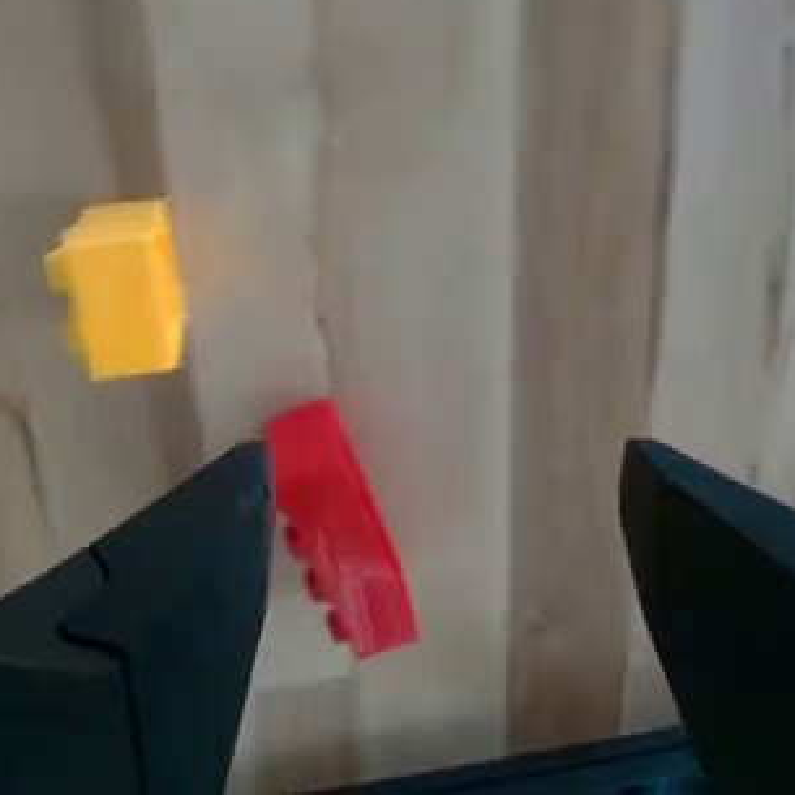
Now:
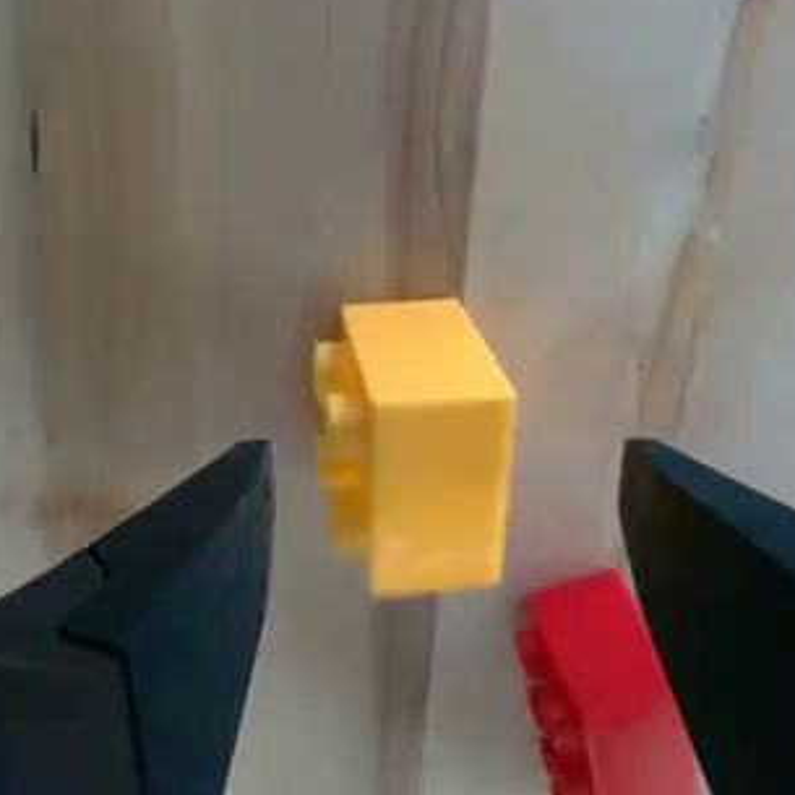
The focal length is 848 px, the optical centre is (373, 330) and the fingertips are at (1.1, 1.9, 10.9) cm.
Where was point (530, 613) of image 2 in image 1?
[268, 432]
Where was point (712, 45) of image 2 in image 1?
[300, 13]
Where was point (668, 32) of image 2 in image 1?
[267, 7]
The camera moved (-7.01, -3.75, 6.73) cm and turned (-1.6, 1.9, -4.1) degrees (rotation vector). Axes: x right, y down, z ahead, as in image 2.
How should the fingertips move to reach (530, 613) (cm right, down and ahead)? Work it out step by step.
Match in image 1: (268, 432)
Lens distortion: small
Without the rotation = (268, 432) rotated by (1.6, -1.9, 4.1) degrees = (233, 400)
Shift in x = 233 - 530 = -297 px
Pixels from centre = 233 - 373 = -140 px
Depth = (focal length * move right - pixels from centre * move ahead) / shift = (848 * (-7.01) - (-140) * 6.73) / (-297) = (-5944.48 - (-942.2)) / (-297) = -5002.28 / (-297) = 16.8 cm
Right of the camera = (x - centre x) * depth / focal length = (530 - 373) * 16.8 / 848 = 3.1 cm
Down from the camera = (y - centre y) * depth / focal length = (613 - 330) * 16.8 / 848 = 5.6 cm
Offset = (right, down, depth) - fingertips = (3.1, 5.6, 16.8) - (1.1, 1.9, 10.9) = (2.0, 3.7, 5.9) cm
Between the fingers? no
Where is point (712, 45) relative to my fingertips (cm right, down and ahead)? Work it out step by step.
Match in image 1: (300, 13)
Lens distortion: small
Without the rotation = (300, 13) rotated by (1.6, -1.9, 4.1) degrees = (295, -21)
Shift in x = 295 - 712 = -417 px
Pixels from centre = 295 - 373 = -78 px
Depth = (focal length * move right - pixels from centre * move ahead) / shift = (848 * (-7.01) - (-78) * 6.73) / (-417) = (-5944.48 - (-524.94)) / (-417) = -5419.54 / (-417) = 13.0 cm
Right of the camera = (x - centre x) * depth / focal length = (712 - 373) * 13.0 / 848 = 5.2 cm
Down from the camera = (y - centre y) * depth / focal length = (45 - 330) * 13.0 / 848 = -4.4 cm
Offset = (right, down, depth) - fingertips = (5.2, -4.4, 13.0) - (1.1, 1.9, 10.9) = (4.1, -6.3, 2.1) cm
Between the fingers? no
